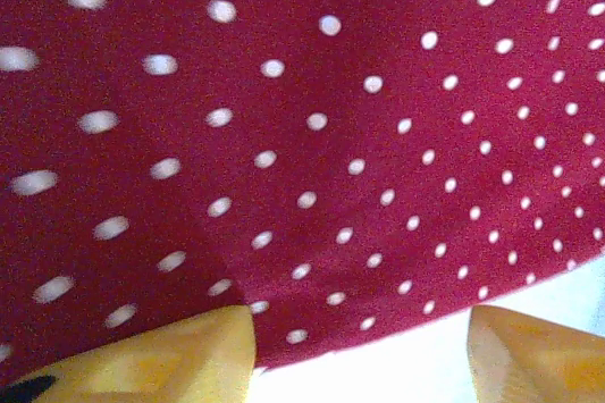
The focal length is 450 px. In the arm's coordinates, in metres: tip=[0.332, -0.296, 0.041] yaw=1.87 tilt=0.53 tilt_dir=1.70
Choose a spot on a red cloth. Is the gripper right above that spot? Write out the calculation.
Red cloth: at (86, 39)
Spot straight below the gripper: (325, 280)
Error right in the image ≈ -0.034 m
Error up in the image ≈ 0.061 m
Image right, in the arm's axes = (cos(yaw), sin(yaw)) = (cos(1.87), sin(1.87)) = (-0.295, 0.956)
Image up, in the arm's axes = (-sin(yaw), cos(yaw)) = (-0.956, -0.295)
Move = error right × image right + error up × image up = -0.034 × (-0.295, 0.956) + 0.061 × (-0.956, -0.295) = (-0.048, -0.050) m
Target = tip + move = (0.332, -0.296) + (-0.048, -0.050) = (0.284, -0.346) m
Length of the move = √((-0.048)² + (-0.050)²) = 0.069 m
Lined up (within 0.02 m)? 0.069 ≥ 0.02, so no
